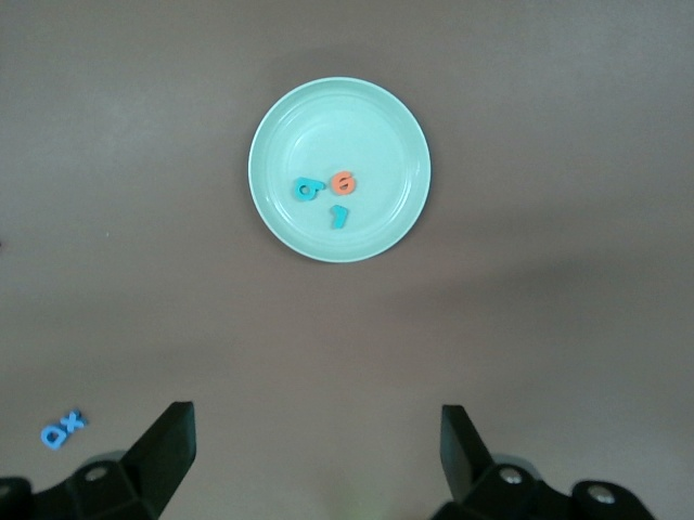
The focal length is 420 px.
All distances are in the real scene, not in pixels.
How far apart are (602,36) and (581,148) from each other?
0.119 meters

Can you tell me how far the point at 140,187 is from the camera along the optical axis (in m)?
0.480

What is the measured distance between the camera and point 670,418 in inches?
22.65

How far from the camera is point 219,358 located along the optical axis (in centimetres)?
53.6

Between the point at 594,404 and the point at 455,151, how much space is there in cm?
39.5

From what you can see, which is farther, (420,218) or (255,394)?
(255,394)

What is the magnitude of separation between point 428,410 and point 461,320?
0.134 m

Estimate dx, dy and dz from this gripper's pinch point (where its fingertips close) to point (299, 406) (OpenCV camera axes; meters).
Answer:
(-0.056, 0.133, 0.393)

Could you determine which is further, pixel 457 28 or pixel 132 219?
pixel 132 219

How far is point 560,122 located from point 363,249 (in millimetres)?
266

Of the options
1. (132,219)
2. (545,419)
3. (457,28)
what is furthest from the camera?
(545,419)

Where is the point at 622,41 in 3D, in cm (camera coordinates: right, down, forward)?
(29.8, -24.1, 45.4)

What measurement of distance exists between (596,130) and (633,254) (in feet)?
0.528

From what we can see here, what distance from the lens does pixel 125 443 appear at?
56.6cm

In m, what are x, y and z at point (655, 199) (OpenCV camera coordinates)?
(0.366, -0.074, 0.498)

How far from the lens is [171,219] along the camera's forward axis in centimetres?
49.0

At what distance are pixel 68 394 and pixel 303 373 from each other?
0.309 metres

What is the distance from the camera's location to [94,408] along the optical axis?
0.551m

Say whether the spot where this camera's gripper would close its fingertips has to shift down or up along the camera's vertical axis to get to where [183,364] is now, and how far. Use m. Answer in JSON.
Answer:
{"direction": "down", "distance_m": 0.073}

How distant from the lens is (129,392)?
546 mm

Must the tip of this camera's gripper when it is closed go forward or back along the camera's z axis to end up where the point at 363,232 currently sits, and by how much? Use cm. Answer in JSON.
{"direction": "forward", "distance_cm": 32.9}

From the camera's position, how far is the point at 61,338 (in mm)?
525

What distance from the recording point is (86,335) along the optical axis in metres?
0.524

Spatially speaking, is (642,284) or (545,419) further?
(545,419)

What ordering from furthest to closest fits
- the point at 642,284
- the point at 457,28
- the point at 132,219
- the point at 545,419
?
the point at 545,419
the point at 642,284
the point at 132,219
the point at 457,28

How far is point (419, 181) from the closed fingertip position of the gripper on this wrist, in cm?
35.2

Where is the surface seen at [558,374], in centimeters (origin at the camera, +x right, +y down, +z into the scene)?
(27.8, 15.0, 55.4)
